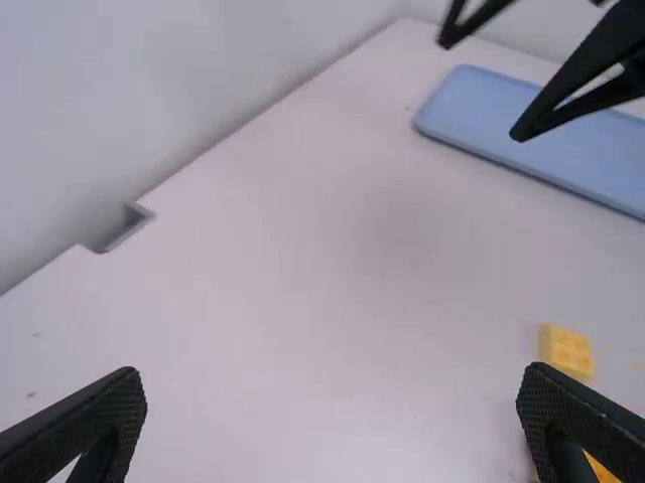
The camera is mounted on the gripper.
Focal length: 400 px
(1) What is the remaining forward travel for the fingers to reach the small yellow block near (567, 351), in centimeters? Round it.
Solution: around 18 cm
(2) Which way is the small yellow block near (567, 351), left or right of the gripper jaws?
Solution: right
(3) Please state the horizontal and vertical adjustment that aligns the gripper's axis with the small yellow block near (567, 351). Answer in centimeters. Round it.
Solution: 19 cm to the right / 15 cm down
